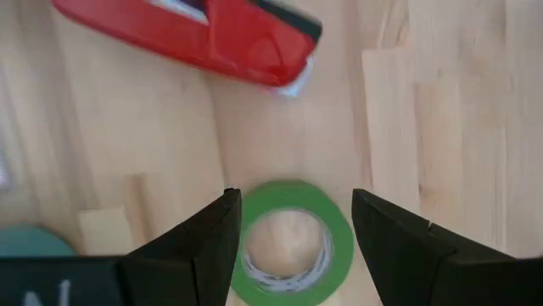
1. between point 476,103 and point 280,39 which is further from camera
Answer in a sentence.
Point 476,103 sits farther back.
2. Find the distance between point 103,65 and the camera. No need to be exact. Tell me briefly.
Looks like 23 centimetres.
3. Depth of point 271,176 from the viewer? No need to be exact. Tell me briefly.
Roughly 25 centimetres.
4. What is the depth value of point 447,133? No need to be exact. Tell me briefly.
Estimated at 26 centimetres.
